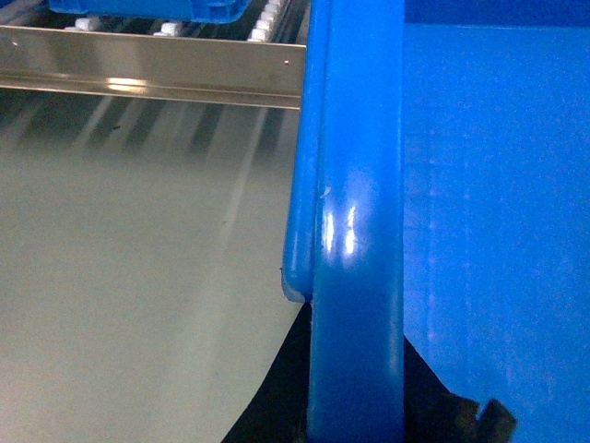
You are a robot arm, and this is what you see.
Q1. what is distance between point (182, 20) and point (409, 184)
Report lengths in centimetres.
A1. 57.5

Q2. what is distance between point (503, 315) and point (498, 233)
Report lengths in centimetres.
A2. 4.8

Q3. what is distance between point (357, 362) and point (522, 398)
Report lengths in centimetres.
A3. 18.5

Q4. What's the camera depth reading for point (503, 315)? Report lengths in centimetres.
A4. 21.2

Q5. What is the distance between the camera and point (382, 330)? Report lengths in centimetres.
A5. 6.5

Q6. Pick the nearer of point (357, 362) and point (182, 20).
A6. point (357, 362)

